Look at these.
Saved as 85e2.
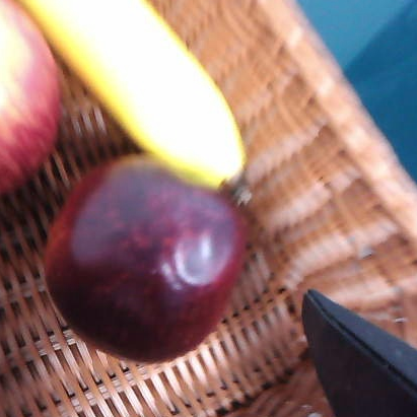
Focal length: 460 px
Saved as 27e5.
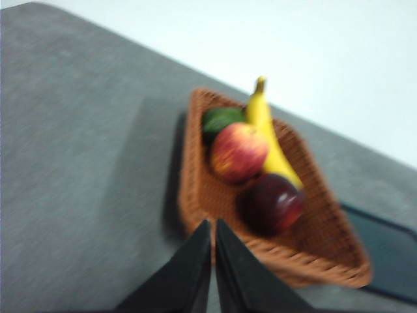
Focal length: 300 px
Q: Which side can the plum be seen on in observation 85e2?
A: Left.
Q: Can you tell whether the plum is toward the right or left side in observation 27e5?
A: Right.
